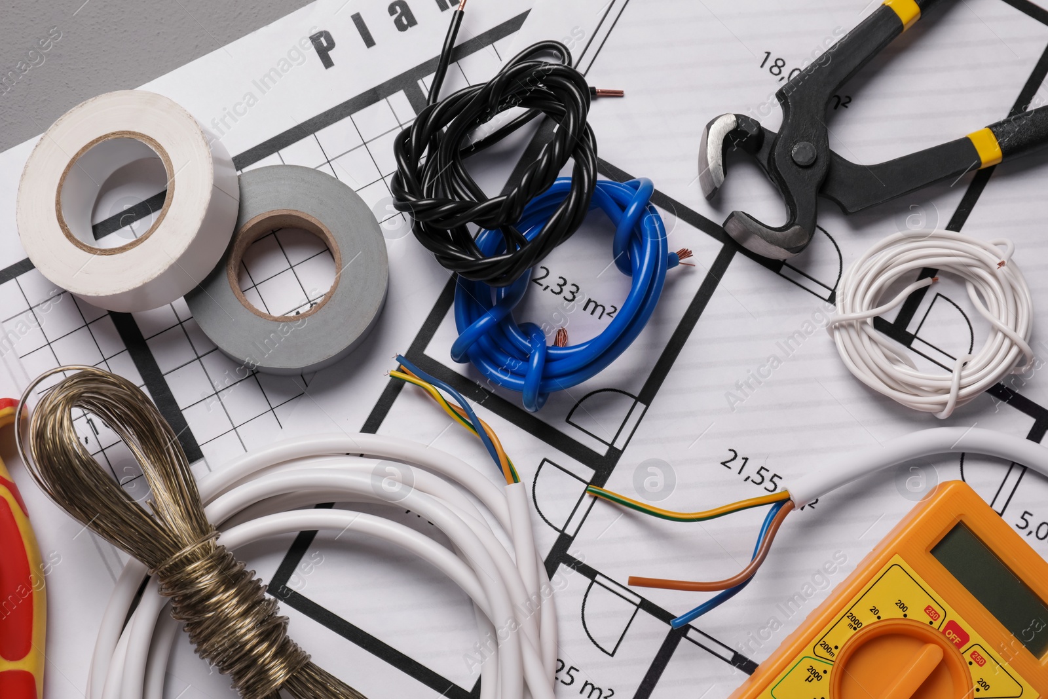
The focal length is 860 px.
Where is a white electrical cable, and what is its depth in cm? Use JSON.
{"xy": [982, 290], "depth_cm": 26.7}
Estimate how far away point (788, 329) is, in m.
0.272
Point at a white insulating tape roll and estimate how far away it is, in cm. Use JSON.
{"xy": [88, 172], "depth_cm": 26.0}
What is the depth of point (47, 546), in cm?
26.5
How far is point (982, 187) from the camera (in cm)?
27.7
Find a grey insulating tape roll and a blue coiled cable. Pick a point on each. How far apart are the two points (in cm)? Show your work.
Grey insulating tape roll: pixel (338, 303), depth ≈ 25.2 cm
Blue coiled cable: pixel (527, 340), depth ≈ 25.7 cm
Gap in the image plane ≈ 5.6 cm
Depth gap = 25.7 − 25.2 = 0.5 cm
Distance = √(gap in the image plane² + depth gap²) = √(5.6² + 0.5²) = 5.6 cm
